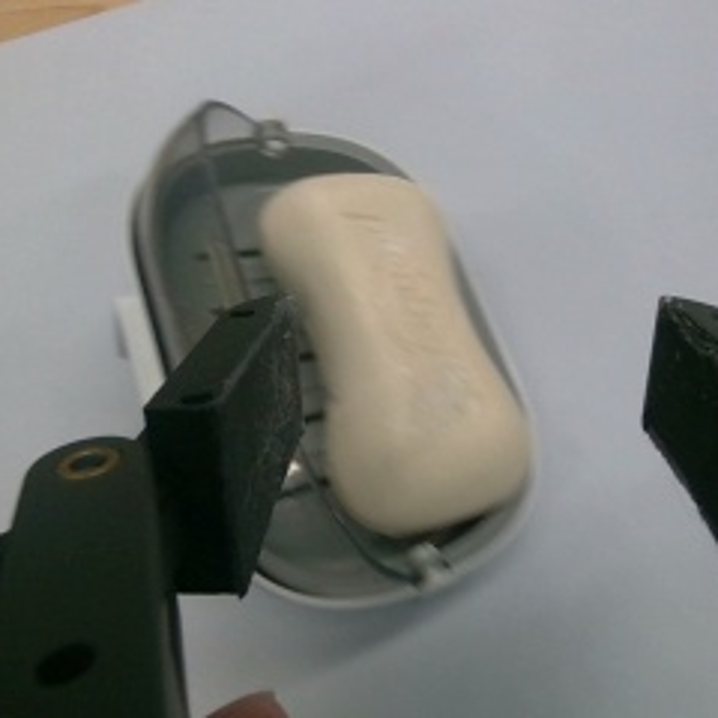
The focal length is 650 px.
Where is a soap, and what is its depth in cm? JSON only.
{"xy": [426, 435], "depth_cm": 14.4}
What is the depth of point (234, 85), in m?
0.234
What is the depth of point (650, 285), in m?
0.218
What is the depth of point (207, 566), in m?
0.080
